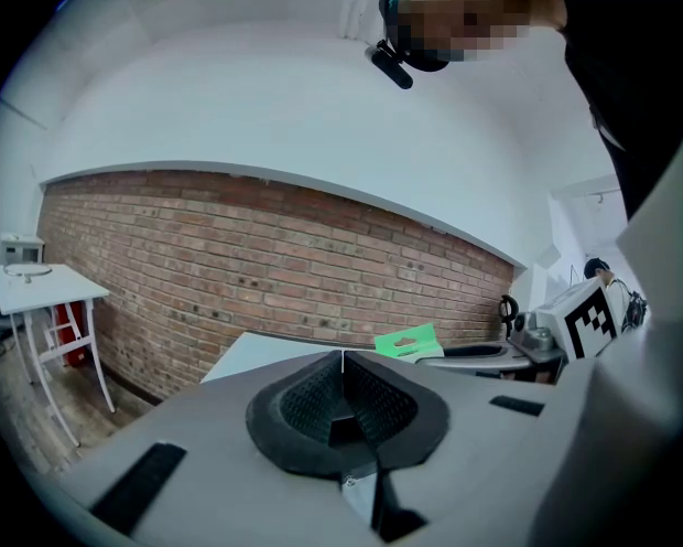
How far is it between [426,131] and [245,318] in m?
1.279

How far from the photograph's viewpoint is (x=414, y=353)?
147 millimetres

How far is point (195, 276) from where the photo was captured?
0.598 metres

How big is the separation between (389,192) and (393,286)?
0.434 m

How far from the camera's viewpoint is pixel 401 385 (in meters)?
0.063

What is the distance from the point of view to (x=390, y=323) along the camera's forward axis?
80.1cm

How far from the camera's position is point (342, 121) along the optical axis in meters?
0.562

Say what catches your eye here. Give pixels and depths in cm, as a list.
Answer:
- brick wall [264,265]: 66.6 cm

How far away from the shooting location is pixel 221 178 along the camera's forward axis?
597mm

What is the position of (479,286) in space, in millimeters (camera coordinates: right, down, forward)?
(942, 91, 943)

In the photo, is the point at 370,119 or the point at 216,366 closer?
the point at 216,366

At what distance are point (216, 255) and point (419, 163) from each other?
1005 millimetres

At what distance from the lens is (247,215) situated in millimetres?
638

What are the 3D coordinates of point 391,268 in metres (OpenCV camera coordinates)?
(0.244, -0.024, 0.789)

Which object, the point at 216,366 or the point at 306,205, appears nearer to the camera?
the point at 216,366

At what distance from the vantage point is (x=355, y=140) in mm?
581

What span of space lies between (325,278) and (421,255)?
0.514 metres

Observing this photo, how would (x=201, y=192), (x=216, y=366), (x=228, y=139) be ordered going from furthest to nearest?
1. (x=201, y=192)
2. (x=228, y=139)
3. (x=216, y=366)
